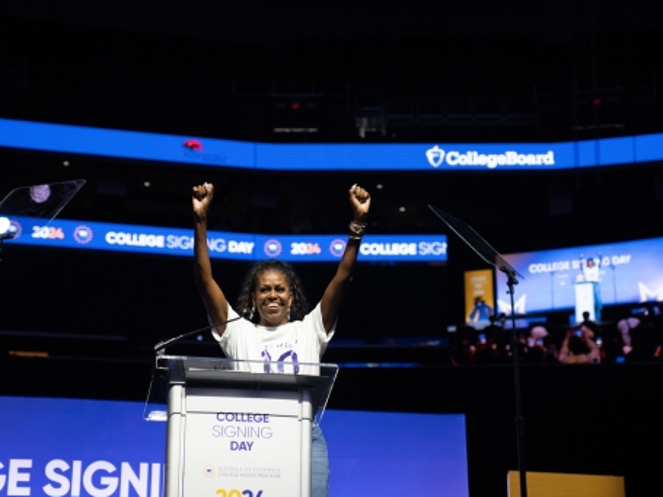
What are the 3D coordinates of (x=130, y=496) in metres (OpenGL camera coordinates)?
(-0.96, -1.18, -4.54)

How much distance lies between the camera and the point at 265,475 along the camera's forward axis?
7.58 feet

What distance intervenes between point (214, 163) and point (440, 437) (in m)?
11.5

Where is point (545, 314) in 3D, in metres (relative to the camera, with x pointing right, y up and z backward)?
(3.05, -0.93, -13.29)

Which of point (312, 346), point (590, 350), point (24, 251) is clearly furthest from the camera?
point (24, 251)

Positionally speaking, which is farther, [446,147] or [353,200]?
[446,147]

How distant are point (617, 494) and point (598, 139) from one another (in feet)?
37.2

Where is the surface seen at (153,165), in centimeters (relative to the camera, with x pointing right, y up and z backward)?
(-294, 138, -1568)

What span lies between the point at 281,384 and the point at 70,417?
258 cm

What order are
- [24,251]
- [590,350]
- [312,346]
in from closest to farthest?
1. [312,346]
2. [590,350]
3. [24,251]

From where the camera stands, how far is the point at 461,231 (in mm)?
3926

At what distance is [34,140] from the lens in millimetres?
14975

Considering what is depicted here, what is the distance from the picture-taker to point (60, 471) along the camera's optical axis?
178 inches

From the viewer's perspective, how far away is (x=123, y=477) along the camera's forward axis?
15.0ft

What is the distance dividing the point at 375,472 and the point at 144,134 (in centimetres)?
1183

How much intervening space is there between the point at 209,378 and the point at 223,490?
270 millimetres

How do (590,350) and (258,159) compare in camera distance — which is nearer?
(590,350)

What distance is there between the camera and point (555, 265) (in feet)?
43.8

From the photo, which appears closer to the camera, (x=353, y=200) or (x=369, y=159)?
(x=353, y=200)

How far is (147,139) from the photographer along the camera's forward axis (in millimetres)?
15635

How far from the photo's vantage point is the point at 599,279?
508 inches

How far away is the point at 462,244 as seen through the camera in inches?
578

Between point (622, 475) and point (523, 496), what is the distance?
0.82 m
